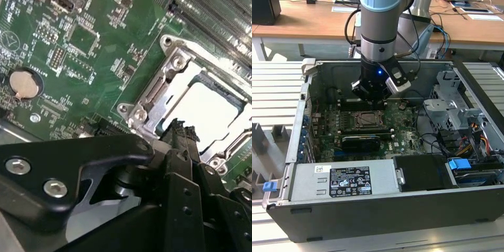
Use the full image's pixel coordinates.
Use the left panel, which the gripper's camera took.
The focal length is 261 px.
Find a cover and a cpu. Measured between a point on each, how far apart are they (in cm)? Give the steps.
Cover: pixel (150, 95), depth: about 17.6 cm
Cpu: pixel (205, 108), depth: about 17.8 cm
Gap across the image: about 3.9 cm
Depth gap = 17.8 - 17.6 = 0.2 cm
Distance = sqrt(gap across the image^2 + depth gap^2) = sqrt(3.9^2 + 0.2^2) = 3.9 cm
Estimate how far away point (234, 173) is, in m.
0.216
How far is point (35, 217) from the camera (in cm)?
6.6
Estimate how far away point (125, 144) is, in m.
0.105
